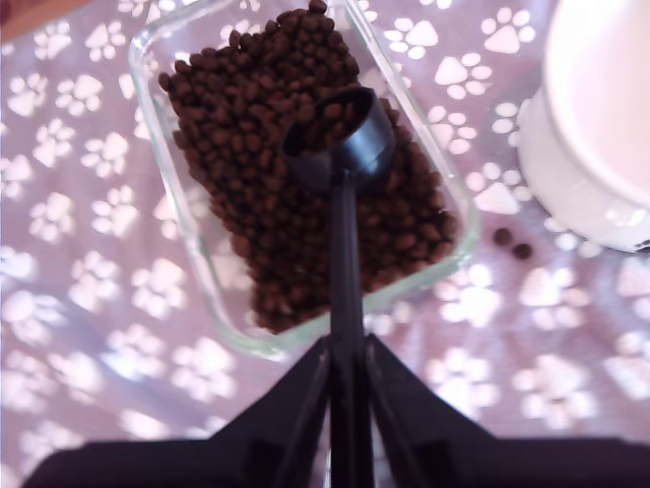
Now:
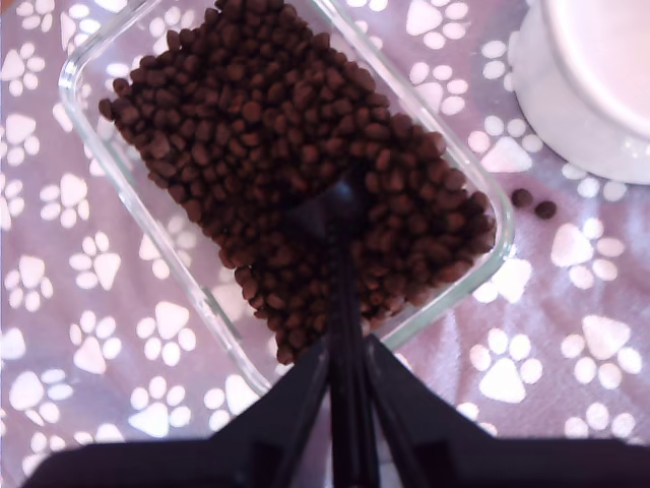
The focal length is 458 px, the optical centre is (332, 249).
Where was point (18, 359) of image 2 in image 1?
[20, 279]
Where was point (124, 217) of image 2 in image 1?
[151, 178]
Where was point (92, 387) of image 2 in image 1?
[77, 319]
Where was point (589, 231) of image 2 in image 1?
[560, 279]
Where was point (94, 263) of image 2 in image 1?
[113, 212]
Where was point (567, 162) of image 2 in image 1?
[551, 216]
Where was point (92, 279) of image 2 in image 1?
[107, 224]
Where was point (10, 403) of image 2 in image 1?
[2, 313]
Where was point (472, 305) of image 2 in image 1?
[438, 321]
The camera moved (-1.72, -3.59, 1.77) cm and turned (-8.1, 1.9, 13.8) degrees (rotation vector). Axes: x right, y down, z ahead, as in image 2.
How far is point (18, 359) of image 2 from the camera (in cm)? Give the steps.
Match in image 1: (20, 279)
Lens distortion: small
Corrected for the turn = (20, 279) rotated by (8.1, -1.9, -13.8) degrees = (10, 291)
Shift in y = 291 - 359 = -68 px
Pixels from centre = 291 - 249 = 42 px
Depth = (focal length × move down - pixels from centre × move ahead) / shift = (458 × (-3.59) - 42 × 1.77) / (-68) = (-1644.22 - 74.34) / (-68) = -1718.56 / (-68) = 25.3 cm
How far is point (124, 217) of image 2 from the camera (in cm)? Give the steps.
Match in image 1: (151, 178)
Lens distortion: small
Corrected for the turn = (151, 178) rotated by (8.1, -1.9, -13.8) degrees = (108, 159)
Shift in y = 159 - 217 = -58 px
Pixels from centre = 159 - 249 = -90 px
Depth = (focal length × move down - pixels from centre × move ahead) / shift = (458 × (-3.59) - (-90) × 1.77) / (-58) = (-1644.22 - (-159.3)) / (-58) = -1484.92 / (-58) = 25.6 cm
